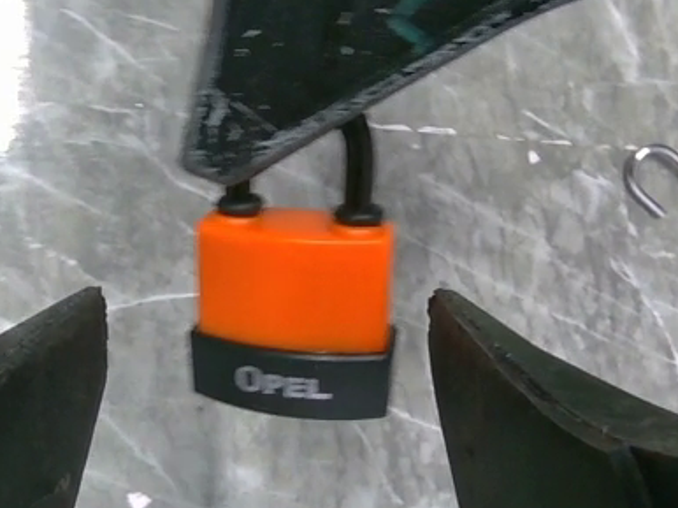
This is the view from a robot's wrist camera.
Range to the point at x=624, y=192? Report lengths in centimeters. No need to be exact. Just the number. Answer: 36
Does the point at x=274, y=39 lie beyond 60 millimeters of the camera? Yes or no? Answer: yes
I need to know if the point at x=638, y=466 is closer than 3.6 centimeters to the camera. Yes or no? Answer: no
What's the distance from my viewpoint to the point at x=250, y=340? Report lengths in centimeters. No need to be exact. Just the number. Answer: 14
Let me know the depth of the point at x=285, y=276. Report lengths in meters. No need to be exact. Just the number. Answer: 0.14
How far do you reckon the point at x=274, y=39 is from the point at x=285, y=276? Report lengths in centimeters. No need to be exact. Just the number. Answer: 5
